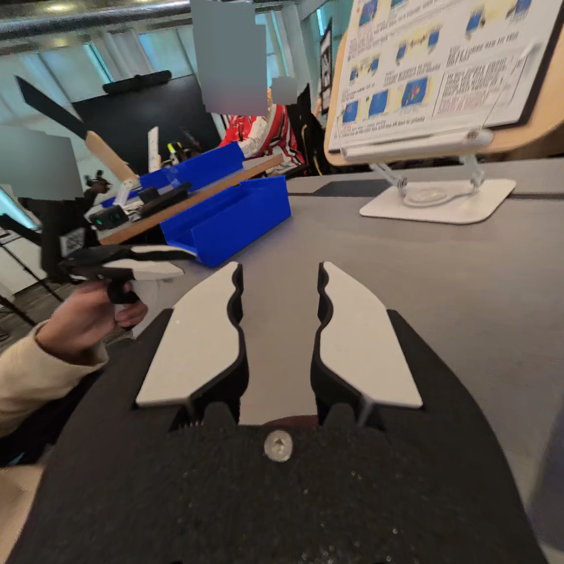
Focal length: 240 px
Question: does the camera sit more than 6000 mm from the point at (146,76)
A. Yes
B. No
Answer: B.

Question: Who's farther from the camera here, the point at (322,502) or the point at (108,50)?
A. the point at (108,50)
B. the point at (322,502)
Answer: A.

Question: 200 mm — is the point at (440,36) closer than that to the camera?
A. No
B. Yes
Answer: A.

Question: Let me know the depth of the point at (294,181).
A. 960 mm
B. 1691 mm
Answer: A.

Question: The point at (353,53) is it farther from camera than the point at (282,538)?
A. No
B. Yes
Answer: B.

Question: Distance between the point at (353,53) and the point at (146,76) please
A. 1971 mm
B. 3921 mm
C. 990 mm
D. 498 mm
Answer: B.

